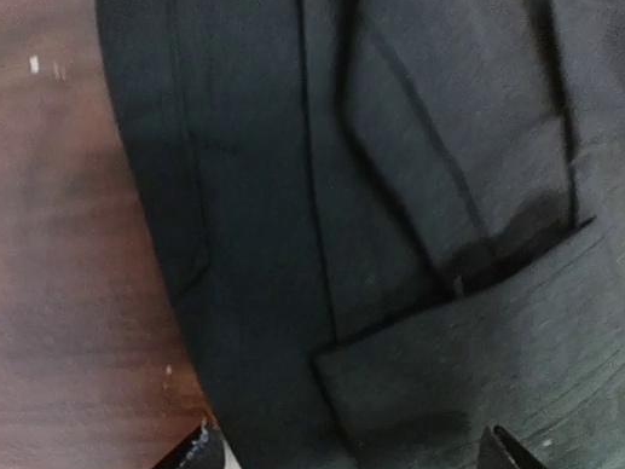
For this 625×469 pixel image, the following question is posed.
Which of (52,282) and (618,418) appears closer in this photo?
(52,282)

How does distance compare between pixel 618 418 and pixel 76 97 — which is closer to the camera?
pixel 76 97

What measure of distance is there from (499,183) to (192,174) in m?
0.086

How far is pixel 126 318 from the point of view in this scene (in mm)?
95

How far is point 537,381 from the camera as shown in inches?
4.24

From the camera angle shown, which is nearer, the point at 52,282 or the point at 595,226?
the point at 52,282

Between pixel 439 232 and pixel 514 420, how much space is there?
66 mm

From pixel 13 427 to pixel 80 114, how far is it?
3.60 inches

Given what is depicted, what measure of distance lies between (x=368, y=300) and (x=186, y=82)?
7.3cm

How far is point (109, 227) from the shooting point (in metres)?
0.094

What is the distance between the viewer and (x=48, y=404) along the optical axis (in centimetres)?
9.2

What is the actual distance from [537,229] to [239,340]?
9.3 centimetres

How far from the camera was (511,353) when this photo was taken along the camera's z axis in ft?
0.347

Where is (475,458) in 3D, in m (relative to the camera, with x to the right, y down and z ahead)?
(0.050, 0.070, 0.106)

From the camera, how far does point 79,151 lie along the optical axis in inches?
3.58

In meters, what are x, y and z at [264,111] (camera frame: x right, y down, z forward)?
(-0.012, -0.031, 0.099)

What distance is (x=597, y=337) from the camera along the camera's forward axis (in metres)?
0.112

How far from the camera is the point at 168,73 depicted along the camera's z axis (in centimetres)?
9.3

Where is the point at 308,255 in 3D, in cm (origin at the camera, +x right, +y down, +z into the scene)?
(-0.1, 0.5, 10.2)

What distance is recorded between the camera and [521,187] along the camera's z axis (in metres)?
0.112
